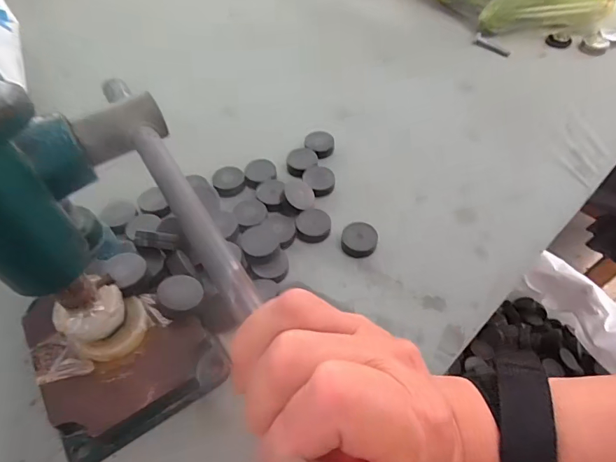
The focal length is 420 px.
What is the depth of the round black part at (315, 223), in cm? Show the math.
Edge pixels: (295, 225), (331, 225)
Real size ≈ 3.4 cm
Apparent size = 331 - 295 = 36 px
Distance from the camera = focal length × real size / apparent size = 420 × 3.4 / 36 = 39.7 cm
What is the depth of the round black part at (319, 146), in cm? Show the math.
Edge pixels: (304, 144), (334, 144)
Real size ≈ 3.4 cm
Apparent size = 334 - 304 = 30 px
Distance from the camera = focal length × real size / apparent size = 420 × 3.4 / 30 = 47.6 cm
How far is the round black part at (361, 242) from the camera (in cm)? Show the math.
Edge pixels: (340, 240), (378, 240)
Real size ≈ 3.5 cm
Apparent size = 378 - 340 = 38 px
Distance from the camera = focal length × real size / apparent size = 420 × 3.5 / 38 = 38.7 cm
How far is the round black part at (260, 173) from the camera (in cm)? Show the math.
Edge pixels: (245, 178), (275, 165)
Real size ≈ 3.4 cm
Apparent size = √((275 - 245)² + (178 - 165)²) = 33 px
Distance from the camera = focal length × real size / apparent size = 420 × 3.4 / 33 = 43.3 cm
